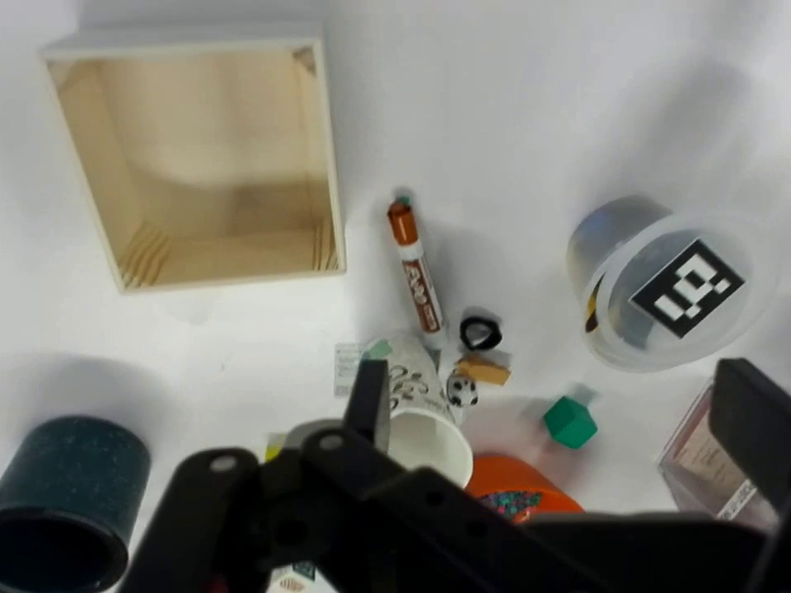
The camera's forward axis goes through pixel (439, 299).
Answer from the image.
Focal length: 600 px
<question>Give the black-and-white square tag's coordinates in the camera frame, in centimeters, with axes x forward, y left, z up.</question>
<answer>(39.8, -16.7, 1.1)</answer>
